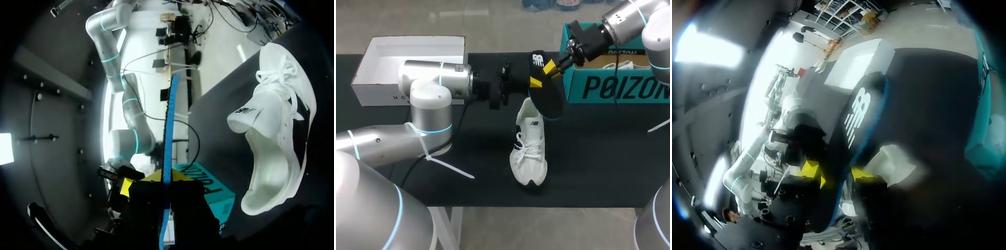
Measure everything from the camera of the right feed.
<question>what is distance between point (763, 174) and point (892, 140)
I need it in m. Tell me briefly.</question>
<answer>The 3D distance between point (763, 174) and point (892, 140) comes to 5.071m.</answer>
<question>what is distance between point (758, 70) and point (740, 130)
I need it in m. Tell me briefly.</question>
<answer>The 3D distance between point (758, 70) and point (740, 130) comes to 2.766m.</answer>
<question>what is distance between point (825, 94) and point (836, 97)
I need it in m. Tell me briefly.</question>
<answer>The 3D distance between point (825, 94) and point (836, 97) comes to 0.208m.</answer>
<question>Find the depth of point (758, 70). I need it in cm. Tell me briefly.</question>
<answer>Seen from the camera, point (758, 70) lies at a depth of 315.7cm.</answer>
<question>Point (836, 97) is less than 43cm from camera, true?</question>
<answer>nope</answer>
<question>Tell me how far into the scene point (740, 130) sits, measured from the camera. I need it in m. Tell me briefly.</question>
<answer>Along the camera's viewing axis, point (740, 130) is 3.647m out.</answer>
